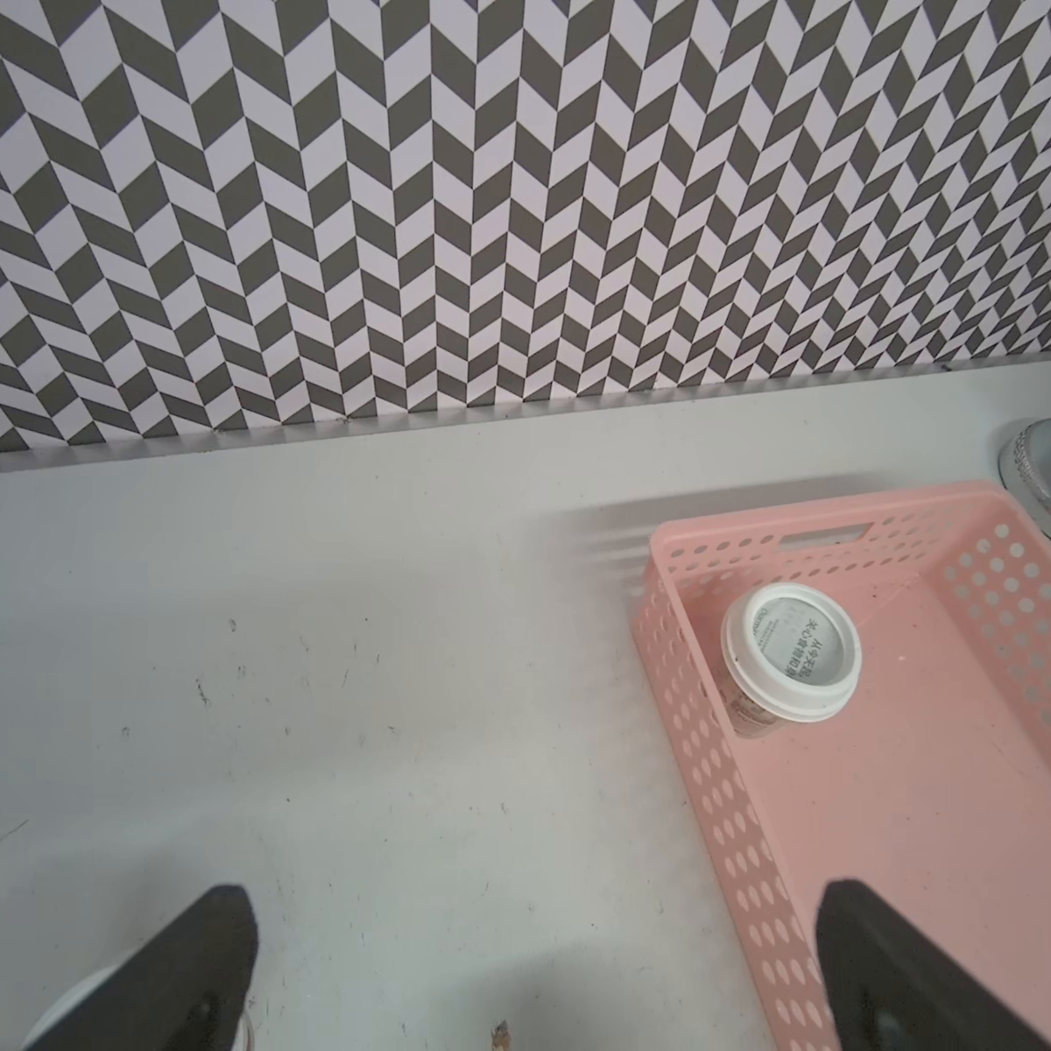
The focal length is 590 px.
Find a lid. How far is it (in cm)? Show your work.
Location: (792, 637)
Opposite edges: (772, 712), (808, 587)
Span in the image = √((808 - 772)² + (712 - 587)²) = 130 px
Actual span ≈ 7.2 cm
Distance = focal length × actual span / span in the image = 590 × 7.2 / 130 = 32.7 cm
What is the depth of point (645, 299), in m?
0.470
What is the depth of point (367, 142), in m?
0.341
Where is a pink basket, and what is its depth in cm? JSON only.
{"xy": [1013, 782], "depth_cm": 36.5}
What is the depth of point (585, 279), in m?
0.443
